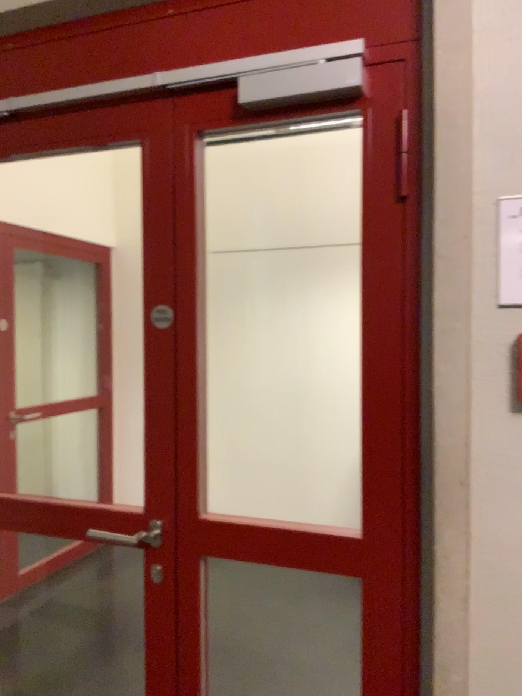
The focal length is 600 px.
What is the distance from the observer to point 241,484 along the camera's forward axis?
4.37 metres

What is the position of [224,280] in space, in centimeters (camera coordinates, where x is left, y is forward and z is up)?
(26, 438, 49)

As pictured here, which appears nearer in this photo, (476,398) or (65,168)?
(476,398)

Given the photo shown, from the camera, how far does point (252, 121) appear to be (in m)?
1.40

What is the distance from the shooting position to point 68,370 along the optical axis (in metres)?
4.89

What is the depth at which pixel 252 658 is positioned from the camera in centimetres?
285

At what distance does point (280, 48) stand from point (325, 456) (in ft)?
10.4

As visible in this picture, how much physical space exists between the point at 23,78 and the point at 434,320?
1272 millimetres

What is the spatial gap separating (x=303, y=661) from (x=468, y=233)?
2.37 metres

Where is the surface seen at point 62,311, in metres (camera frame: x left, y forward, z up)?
(1.61, 4.88, 0.30)

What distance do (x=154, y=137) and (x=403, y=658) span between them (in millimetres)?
1346

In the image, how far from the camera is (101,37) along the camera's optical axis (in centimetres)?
154

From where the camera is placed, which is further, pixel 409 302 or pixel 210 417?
pixel 210 417

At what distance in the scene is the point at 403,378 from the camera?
1.29 metres

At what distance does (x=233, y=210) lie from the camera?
436 centimetres

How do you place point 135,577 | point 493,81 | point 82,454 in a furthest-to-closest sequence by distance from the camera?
point 82,454 → point 135,577 → point 493,81

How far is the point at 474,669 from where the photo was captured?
123 centimetres

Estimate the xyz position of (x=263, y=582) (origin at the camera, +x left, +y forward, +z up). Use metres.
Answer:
(-0.02, 3.65, -1.42)

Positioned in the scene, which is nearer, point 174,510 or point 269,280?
point 174,510

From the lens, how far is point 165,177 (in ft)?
4.89

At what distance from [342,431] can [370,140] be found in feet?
9.82

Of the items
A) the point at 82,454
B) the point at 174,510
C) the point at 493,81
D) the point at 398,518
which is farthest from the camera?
the point at 82,454

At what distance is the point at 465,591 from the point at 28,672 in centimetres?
230
